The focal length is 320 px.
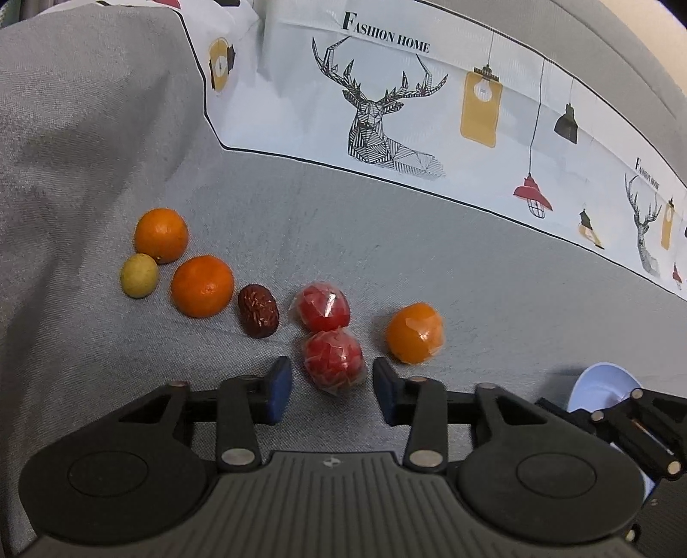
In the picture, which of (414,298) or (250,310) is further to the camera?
(414,298)

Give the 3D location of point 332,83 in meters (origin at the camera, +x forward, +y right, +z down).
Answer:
(0.361, -0.003, -0.270)

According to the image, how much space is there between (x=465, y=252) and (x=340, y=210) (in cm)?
12.5

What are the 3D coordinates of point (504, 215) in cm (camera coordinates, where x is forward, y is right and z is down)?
(35.5, 21.5, -9.1)

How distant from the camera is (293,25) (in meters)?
0.32

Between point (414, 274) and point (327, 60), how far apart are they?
1.036ft

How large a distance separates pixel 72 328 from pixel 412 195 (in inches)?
12.82

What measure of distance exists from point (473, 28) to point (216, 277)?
1.584ft

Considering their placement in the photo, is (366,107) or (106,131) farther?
(366,107)

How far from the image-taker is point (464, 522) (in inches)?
1.61

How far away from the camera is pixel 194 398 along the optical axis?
0.09 m

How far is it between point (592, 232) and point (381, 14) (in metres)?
0.47

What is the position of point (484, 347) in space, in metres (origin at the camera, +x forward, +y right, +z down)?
(0.219, 0.112, 0.045)

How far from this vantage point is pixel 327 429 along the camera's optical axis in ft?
0.52

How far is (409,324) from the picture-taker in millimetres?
180

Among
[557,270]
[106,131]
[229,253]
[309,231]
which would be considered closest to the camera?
[106,131]

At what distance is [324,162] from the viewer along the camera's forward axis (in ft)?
1.07

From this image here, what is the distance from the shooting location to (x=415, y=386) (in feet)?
0.34

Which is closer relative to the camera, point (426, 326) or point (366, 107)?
point (426, 326)

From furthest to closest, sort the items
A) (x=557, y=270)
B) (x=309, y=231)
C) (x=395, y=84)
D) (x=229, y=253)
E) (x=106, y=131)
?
(x=395, y=84) > (x=557, y=270) > (x=309, y=231) > (x=229, y=253) > (x=106, y=131)

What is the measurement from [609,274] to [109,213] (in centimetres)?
60.0

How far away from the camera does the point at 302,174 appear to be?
11.77 inches

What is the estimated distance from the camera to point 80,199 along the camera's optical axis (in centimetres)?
13.9
